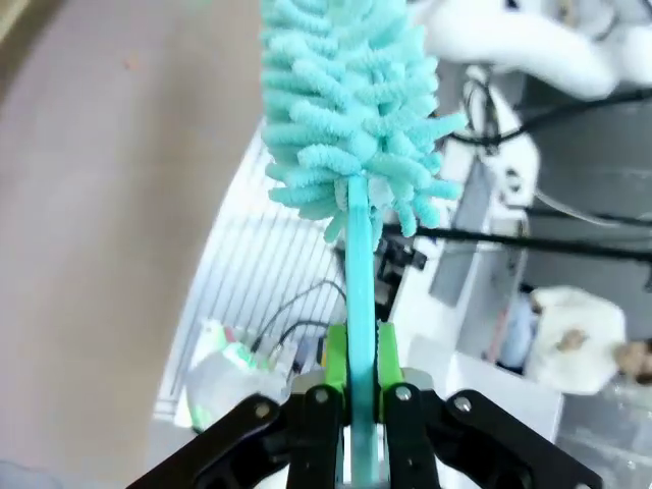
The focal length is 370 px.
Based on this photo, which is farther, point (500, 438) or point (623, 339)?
point (623, 339)

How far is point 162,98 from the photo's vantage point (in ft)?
1.56

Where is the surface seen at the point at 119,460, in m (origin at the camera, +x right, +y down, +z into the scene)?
(-0.351, 0.358, 0.485)

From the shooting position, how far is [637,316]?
1714mm

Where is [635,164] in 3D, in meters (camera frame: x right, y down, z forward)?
(2.150, -0.596, 1.885)

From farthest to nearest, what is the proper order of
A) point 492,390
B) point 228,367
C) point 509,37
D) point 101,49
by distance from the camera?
point 228,367 → point 492,390 → point 509,37 → point 101,49

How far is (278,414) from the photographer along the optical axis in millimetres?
95

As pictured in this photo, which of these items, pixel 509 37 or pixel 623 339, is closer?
pixel 509 37

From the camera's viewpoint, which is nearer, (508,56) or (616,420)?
(508,56)

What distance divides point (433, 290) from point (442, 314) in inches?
3.83

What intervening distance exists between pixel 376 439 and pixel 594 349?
172.9cm

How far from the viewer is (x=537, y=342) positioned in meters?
1.49

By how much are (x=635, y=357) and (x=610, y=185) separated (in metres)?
1.39

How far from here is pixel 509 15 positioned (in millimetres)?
483

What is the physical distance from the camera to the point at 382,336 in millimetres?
133

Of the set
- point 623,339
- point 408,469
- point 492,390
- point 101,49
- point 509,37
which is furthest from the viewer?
point 623,339

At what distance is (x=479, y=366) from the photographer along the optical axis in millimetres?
630

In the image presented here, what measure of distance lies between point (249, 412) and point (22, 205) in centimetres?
48.9

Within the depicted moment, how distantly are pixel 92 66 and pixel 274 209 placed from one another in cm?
46.9

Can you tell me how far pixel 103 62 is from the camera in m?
0.41

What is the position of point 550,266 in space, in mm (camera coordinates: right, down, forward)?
(1588, 117, 2298)

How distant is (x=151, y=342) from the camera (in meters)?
0.51

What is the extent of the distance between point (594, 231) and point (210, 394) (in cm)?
258.8
